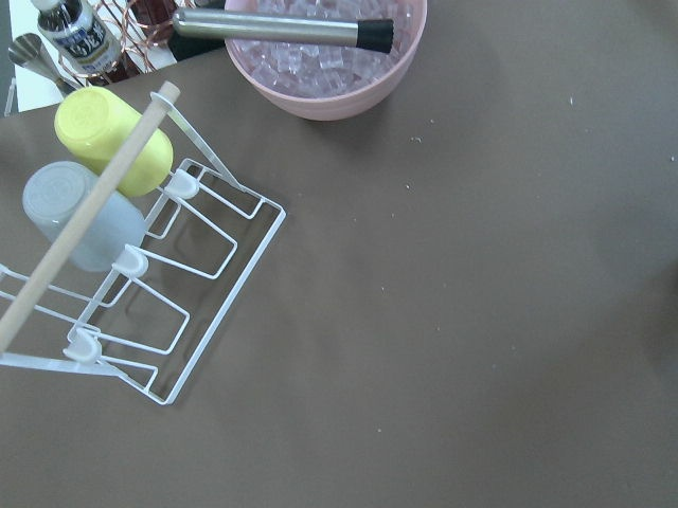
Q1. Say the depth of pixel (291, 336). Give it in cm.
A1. About 49.1 centimetres from the camera.

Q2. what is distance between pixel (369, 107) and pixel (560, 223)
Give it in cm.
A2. Roughly 22.3 centimetres.

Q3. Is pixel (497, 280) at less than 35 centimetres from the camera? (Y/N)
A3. N.

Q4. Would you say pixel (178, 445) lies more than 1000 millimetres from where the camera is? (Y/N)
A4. N.

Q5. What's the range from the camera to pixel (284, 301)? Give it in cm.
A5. The depth is 50.1 centimetres.

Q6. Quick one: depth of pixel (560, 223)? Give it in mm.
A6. Estimated at 487 millimetres.

